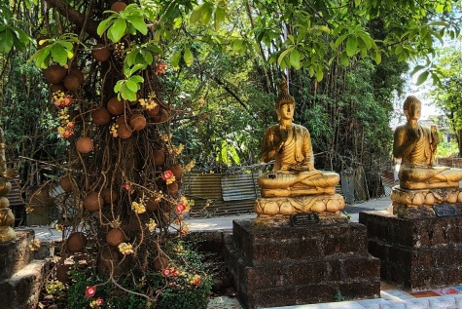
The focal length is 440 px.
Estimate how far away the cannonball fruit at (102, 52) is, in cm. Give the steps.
Edges: (91, 53), (110, 53)
Actual size ≈ 13.4 cm
Size in pixels = 110 - 91 = 19 px
Depth = focal length * actual size / size in pixels = 440 * 13.4 / 19 = 310.3 cm
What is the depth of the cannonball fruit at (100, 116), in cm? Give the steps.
Edges: (91, 116), (111, 116)
Actual size ≈ 14.1 cm
Size in pixels = 111 - 91 = 20 px
Depth = focal length * actual size / size in pixels = 440 * 14.1 / 20 = 310.2 cm
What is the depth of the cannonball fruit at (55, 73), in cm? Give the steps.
Edges: (44, 73), (66, 73)
Actual size ≈ 15.6 cm
Size in pixels = 66 - 44 = 22 px
Depth = focal length * actual size / size in pixels = 440 * 15.6 / 22 = 312.0 cm
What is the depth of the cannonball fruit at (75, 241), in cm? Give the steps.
Edges: (76, 231), (76, 253)
Actual size ≈ 14.9 cm
Size in pixels = 253 - 231 = 22 px
Depth = focal length * actual size / size in pixels = 440 * 14.9 / 22 = 298.0 cm
